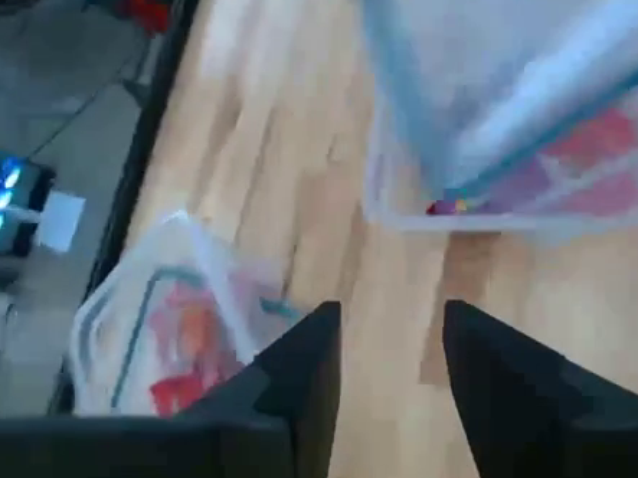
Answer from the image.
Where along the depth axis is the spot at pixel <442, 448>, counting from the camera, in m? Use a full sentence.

The scene depth at the spot at pixel <442, 448> is 0.295 m.

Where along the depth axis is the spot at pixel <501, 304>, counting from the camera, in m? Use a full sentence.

The scene depth at the spot at pixel <501, 304> is 0.302 m.

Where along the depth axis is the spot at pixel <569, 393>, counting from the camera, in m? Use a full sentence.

The scene depth at the spot at pixel <569, 393> is 0.061 m.

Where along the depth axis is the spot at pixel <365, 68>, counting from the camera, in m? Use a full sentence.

The scene depth at the spot at pixel <365, 68> is 0.443 m.

